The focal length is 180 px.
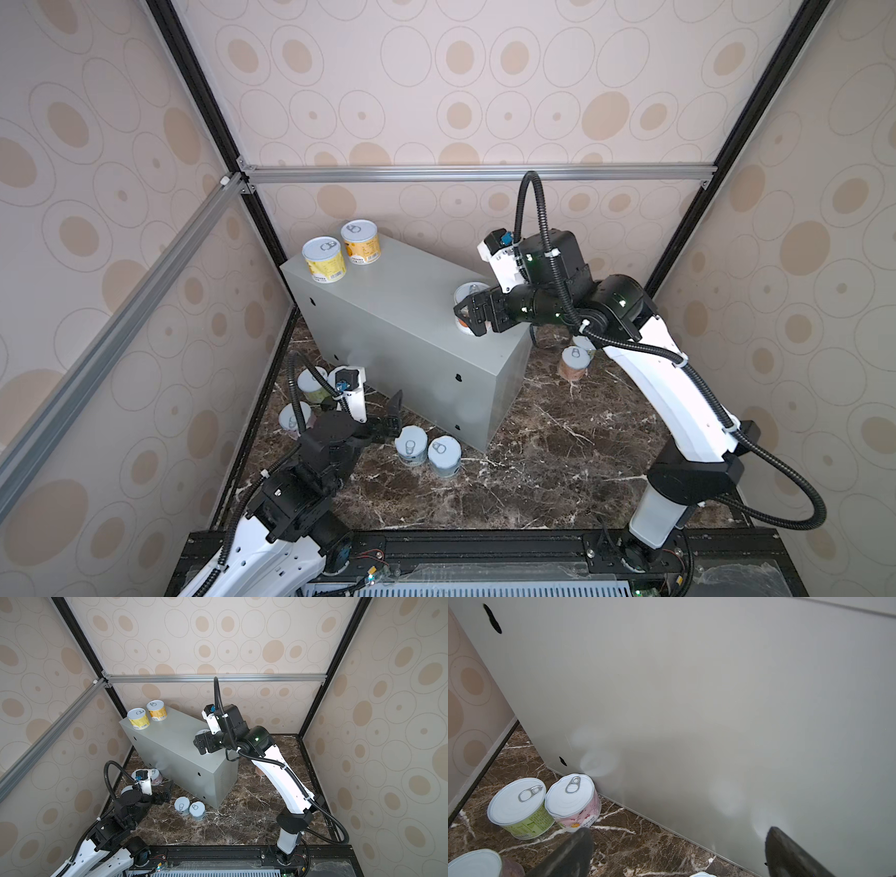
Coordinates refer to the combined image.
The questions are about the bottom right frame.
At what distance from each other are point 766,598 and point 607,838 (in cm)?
36.4

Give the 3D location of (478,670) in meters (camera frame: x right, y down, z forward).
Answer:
(-0.477, -0.153, 0.452)

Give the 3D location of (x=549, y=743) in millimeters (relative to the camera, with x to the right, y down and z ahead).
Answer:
(-213, 10, 312)

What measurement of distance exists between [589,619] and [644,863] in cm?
32.2

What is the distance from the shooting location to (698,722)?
0.15 m

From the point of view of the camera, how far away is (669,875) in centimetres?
28.3

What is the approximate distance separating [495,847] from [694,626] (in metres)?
0.42

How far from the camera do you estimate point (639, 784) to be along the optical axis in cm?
26.7

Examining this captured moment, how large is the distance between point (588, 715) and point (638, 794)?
0.14 m

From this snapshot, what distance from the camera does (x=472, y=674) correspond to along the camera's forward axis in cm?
43.5

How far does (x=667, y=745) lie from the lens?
0.621 feet

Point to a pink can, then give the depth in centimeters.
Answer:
[573,801], 29.5 centimeters

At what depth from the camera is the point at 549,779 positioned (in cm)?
38.4

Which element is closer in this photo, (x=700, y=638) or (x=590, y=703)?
(x=700, y=638)

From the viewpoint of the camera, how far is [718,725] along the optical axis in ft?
0.48

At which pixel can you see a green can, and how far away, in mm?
[519,808], 280 mm

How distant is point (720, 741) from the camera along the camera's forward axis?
0.16 meters

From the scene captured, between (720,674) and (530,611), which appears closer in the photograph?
(720,674)

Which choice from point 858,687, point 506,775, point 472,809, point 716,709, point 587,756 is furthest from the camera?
point 506,775
